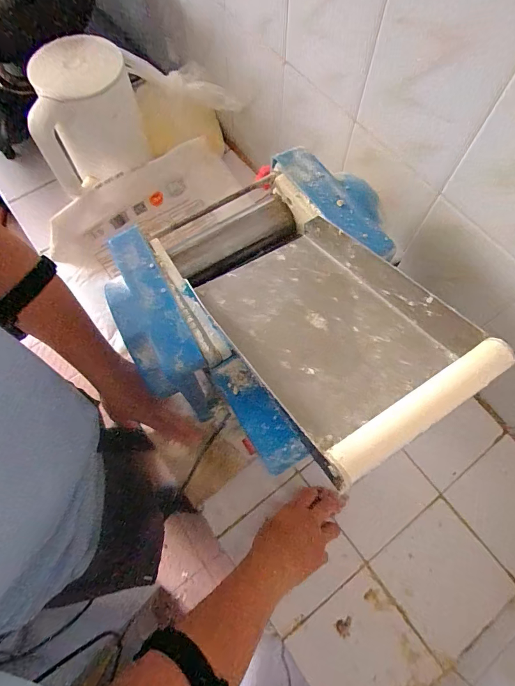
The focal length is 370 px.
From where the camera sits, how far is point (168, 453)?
21.73 inches

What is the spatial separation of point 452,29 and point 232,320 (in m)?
0.323

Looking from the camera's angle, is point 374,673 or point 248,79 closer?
point 374,673

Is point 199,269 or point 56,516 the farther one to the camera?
point 199,269

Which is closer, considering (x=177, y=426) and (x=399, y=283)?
(x=399, y=283)

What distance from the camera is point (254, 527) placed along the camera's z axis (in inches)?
20.98

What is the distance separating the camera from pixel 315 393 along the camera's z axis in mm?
317

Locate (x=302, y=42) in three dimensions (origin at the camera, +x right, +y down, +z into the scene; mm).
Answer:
(58, -388, 479)

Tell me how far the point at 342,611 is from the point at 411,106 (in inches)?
24.64

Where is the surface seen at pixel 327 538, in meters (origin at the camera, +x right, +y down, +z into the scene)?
(0.088, 0.247, 0.468)

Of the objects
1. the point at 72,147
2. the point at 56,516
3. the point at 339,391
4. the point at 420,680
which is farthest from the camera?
the point at 72,147

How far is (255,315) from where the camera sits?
1.234 ft

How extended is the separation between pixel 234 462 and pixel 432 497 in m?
0.292

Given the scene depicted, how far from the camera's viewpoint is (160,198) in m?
0.713

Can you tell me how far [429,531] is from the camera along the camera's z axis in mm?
524

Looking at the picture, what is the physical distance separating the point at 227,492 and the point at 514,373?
43.0 cm

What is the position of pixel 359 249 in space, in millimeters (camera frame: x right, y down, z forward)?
(102, -93, 370)

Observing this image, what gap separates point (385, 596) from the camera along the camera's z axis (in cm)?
49.8

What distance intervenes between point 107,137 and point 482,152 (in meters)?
0.528

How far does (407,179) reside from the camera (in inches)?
18.11

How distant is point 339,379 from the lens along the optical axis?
32.1cm

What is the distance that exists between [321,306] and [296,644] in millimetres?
437

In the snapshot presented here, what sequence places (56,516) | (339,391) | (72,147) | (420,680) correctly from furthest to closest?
(72,147)
(420,680)
(56,516)
(339,391)
